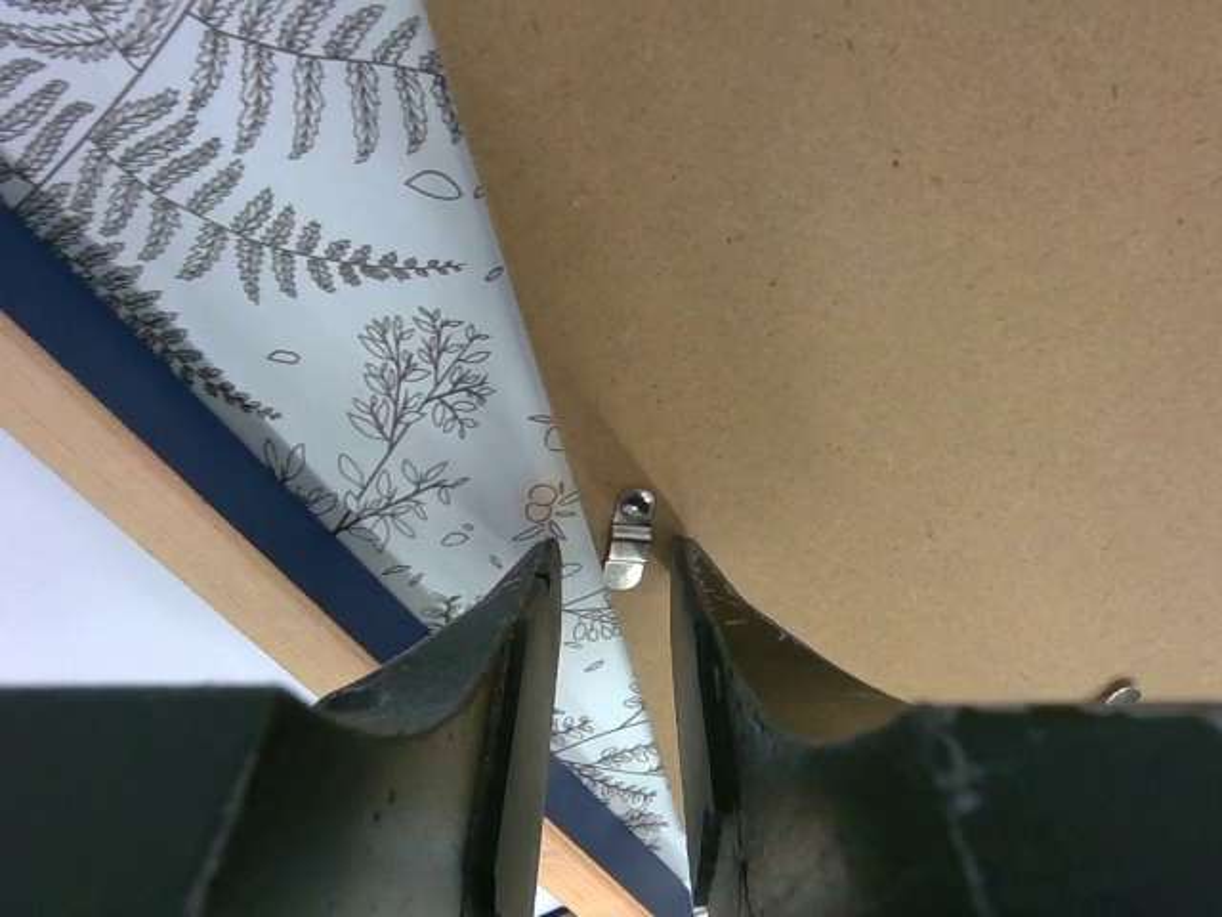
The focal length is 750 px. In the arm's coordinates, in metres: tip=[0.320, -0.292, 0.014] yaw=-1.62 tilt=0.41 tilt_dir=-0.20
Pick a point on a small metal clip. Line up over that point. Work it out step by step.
Small metal clip: at (634, 507)
Where the gripper would land: (611, 553)
Offset right in the image ~ 0.005 m
Offset up in the image ~ 0.010 m
Image right, in the arm's axes = (cos(yaw), sin(yaw)) = (cos(-1.62), sin(-1.62)) = (-0.049, -0.999)
Image up, in the arm's axes = (-sin(yaw), cos(yaw)) = (0.999, -0.049)
Move = offset right * image right + offset up * image up = 0.005 * (-0.049, -0.999) + 0.010 * (0.999, -0.049) = (0.010, -0.005) m
New position = tip + move = (0.320, -0.292) + (0.010, -0.005) = (0.330, -0.297) m
Distance to move = sqrt(0.010**2 + (-0.005)**2) = 0.011 m
Lined up before the move (within 0.02 m)? 0.011 < 0.02, so yes
